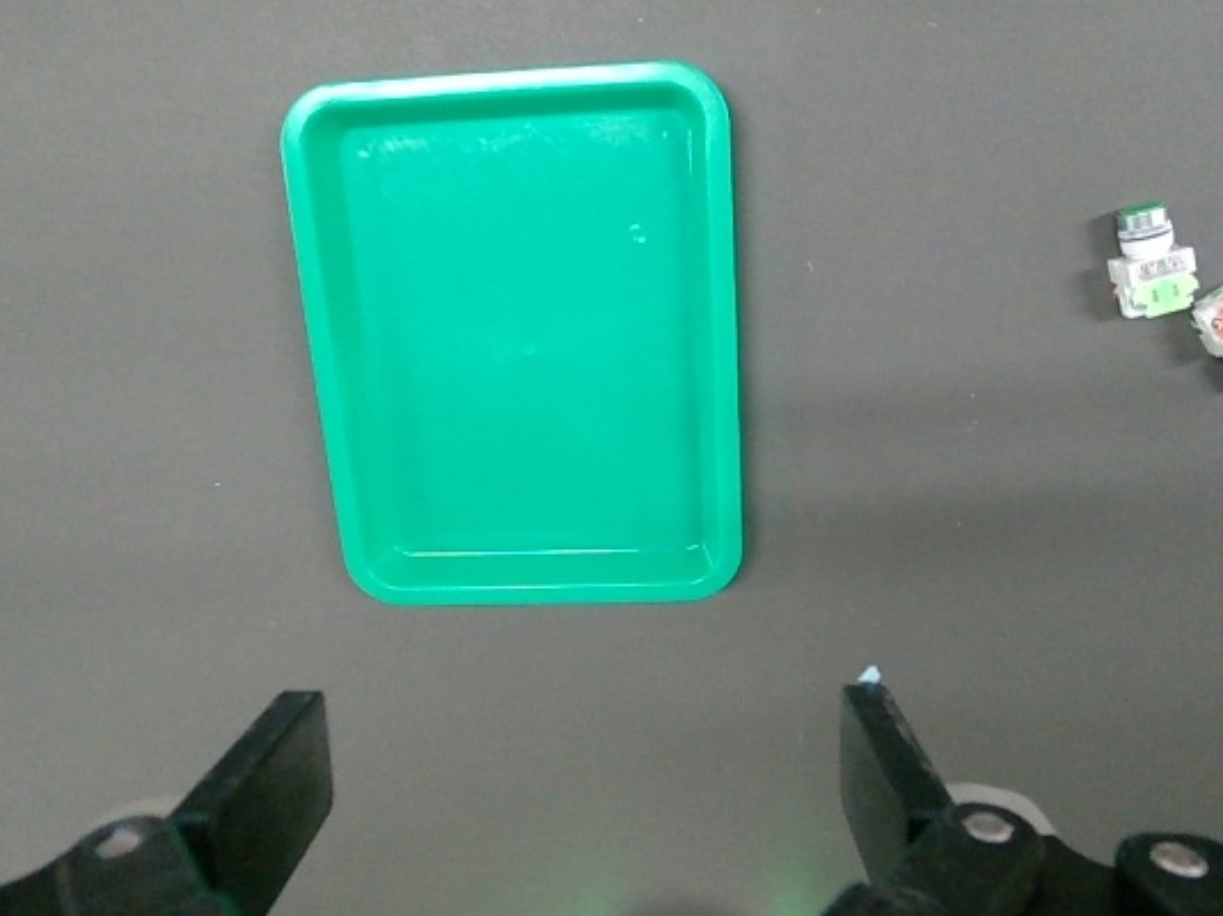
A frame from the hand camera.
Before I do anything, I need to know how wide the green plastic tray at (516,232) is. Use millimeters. Approximately 264 mm.
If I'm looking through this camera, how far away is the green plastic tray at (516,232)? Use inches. Approximately 21.7 in.
